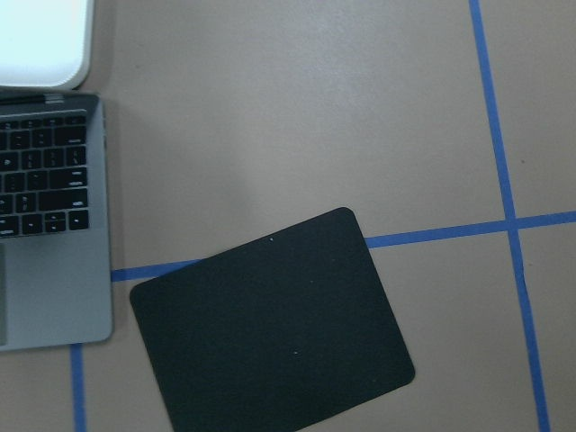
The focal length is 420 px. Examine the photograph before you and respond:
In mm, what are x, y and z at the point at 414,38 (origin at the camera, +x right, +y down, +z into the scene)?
(101, -142, 333)

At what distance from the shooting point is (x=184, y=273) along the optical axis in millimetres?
309

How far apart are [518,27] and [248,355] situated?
0.342 meters

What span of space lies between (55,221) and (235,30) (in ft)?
0.648

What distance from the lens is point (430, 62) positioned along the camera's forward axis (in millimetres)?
333

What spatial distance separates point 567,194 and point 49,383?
42.2 centimetres

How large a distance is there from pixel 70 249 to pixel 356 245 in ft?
0.701

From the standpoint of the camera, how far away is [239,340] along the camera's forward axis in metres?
0.312

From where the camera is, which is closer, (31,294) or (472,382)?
(31,294)

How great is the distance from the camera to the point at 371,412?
31.7cm

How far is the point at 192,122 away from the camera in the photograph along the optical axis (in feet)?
1.022

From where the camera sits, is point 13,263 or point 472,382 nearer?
point 13,263

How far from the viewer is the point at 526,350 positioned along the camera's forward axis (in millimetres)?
330

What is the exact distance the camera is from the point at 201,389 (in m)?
0.307

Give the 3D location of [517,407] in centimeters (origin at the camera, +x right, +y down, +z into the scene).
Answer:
(18.1, 15.3, 32.8)

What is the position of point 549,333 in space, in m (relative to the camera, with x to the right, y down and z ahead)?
(0.210, 0.096, 0.333)

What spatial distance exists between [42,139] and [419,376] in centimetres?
33.8

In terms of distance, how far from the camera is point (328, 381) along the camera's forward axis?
31.7 centimetres

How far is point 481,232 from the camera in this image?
33.2 centimetres

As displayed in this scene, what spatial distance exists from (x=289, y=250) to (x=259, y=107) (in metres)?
0.112
